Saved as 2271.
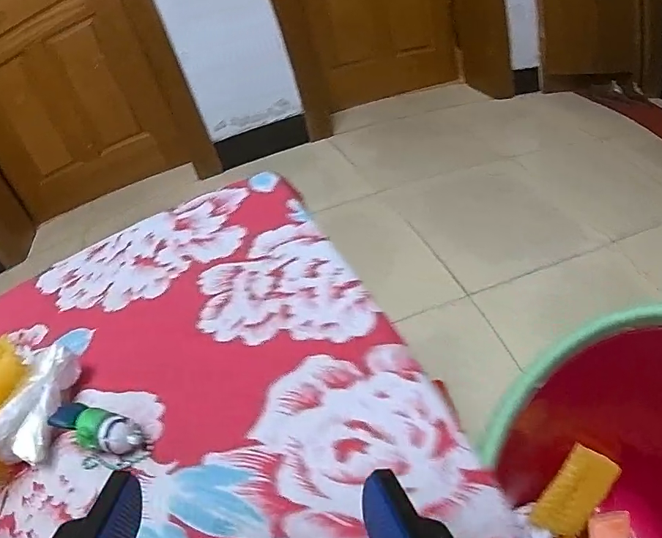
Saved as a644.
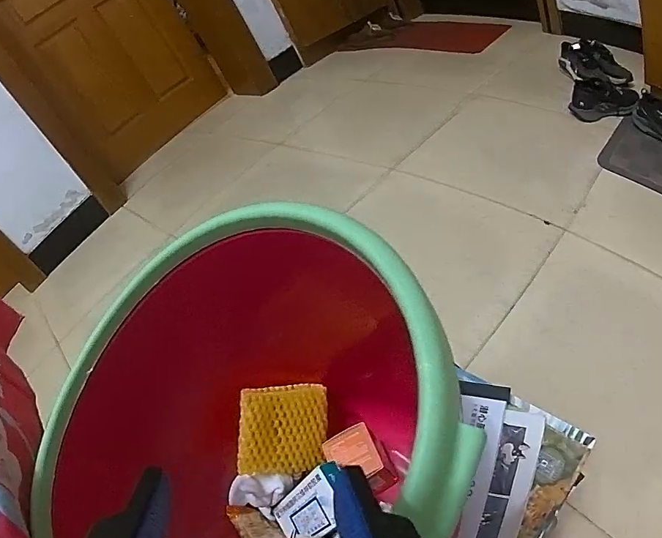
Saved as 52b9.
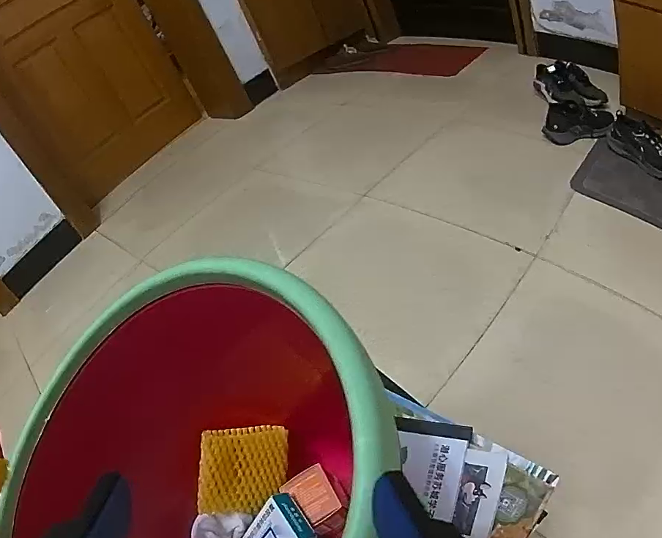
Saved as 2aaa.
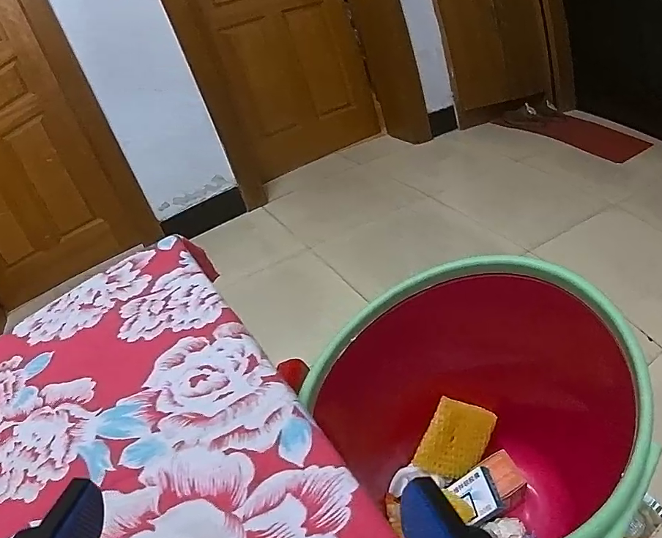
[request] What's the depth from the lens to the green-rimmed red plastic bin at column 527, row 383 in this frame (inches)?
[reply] Approx. 15.0 inches
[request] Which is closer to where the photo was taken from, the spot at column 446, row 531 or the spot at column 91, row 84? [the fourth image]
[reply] The spot at column 446, row 531
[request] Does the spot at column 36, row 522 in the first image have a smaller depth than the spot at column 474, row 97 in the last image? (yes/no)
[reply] Yes
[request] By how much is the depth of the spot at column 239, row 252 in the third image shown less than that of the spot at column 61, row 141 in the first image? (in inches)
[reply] 14.2 inches
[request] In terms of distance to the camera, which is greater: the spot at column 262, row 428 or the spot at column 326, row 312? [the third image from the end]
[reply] The spot at column 262, row 428
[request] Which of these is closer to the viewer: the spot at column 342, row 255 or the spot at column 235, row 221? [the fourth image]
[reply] The spot at column 342, row 255
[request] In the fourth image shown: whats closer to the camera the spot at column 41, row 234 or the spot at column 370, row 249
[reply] The spot at column 370, row 249
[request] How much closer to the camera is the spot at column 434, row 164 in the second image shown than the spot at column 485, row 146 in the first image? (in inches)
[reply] 12.8 inches
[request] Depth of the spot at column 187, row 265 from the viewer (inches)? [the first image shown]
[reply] Approx. 11.5 inches
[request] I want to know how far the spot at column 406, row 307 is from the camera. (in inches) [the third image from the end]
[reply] Approx. 6.9 inches
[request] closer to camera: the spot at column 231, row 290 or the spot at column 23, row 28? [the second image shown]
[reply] The spot at column 231, row 290
